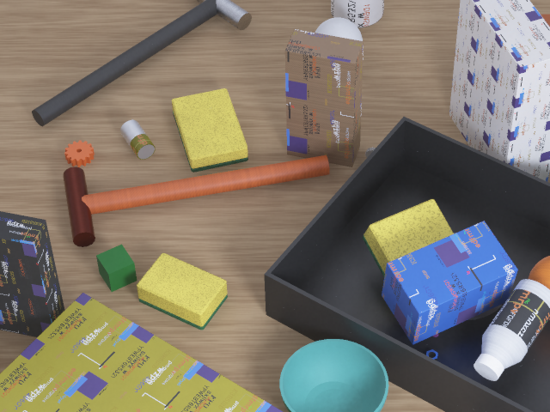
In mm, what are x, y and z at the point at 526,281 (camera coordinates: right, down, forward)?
(277, 83, 1610)

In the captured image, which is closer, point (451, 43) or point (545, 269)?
point (545, 269)

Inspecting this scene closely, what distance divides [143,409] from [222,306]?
203 mm

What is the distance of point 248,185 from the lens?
181.2 cm

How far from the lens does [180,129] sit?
1.872m

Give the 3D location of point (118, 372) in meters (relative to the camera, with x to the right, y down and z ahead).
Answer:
(-0.169, 0.180, 1.575)

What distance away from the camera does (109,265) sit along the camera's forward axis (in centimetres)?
170.5

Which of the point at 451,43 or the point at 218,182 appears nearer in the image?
the point at 218,182

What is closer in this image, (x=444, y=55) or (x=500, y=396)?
(x=500, y=396)

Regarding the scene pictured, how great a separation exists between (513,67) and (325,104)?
24.1 centimetres

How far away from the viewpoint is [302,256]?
1698mm

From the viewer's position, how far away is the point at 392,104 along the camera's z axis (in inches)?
75.60

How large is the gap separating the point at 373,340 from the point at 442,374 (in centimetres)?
8.6

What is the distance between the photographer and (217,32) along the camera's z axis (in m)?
2.021

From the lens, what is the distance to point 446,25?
2.021 m

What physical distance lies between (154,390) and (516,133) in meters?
0.531

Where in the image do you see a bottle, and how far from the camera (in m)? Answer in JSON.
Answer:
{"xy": [514, 329], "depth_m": 1.573}

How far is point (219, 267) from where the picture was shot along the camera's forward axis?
5.719ft
